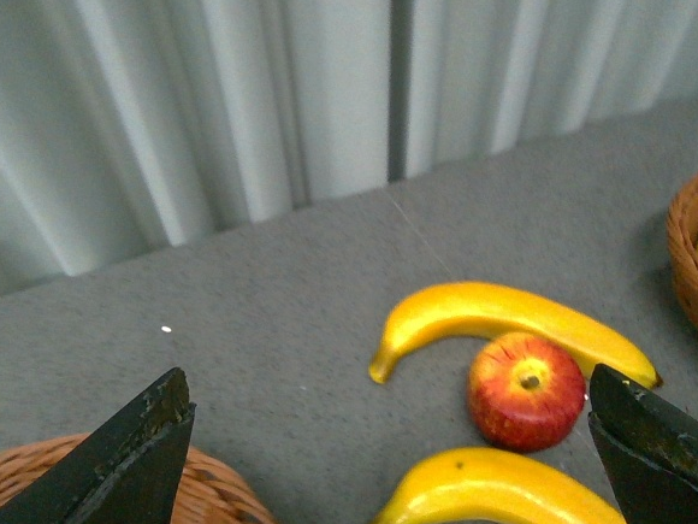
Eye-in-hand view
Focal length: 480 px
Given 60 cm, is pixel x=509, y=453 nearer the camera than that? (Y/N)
Y
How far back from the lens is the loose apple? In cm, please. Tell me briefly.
Around 28.0 cm.
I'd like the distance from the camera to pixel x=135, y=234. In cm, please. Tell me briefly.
Estimated at 48.3 cm.
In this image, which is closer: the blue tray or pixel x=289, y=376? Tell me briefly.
There isn't a blue tray in this view.
